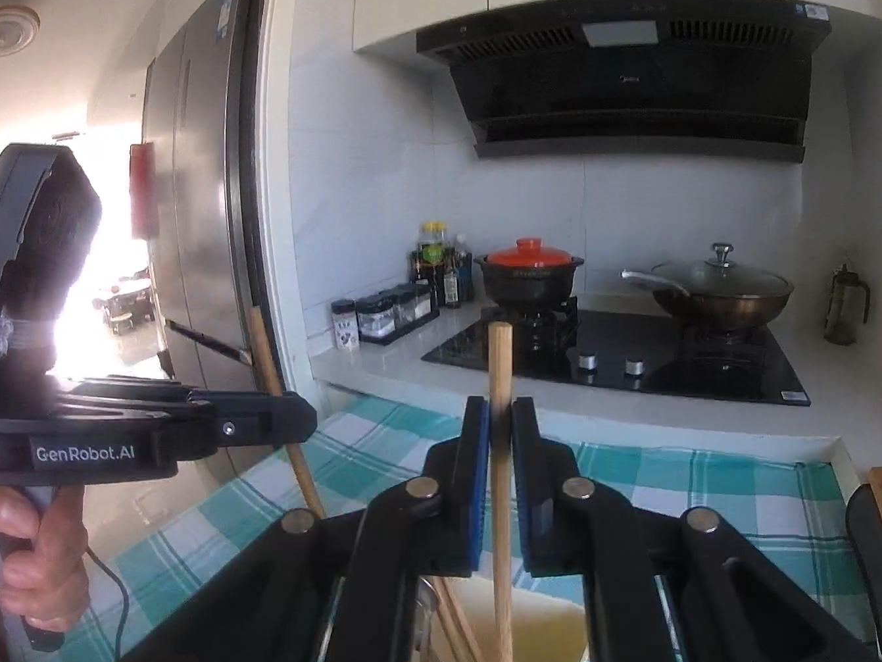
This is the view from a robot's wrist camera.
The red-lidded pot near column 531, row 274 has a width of 20.0 centimeters.
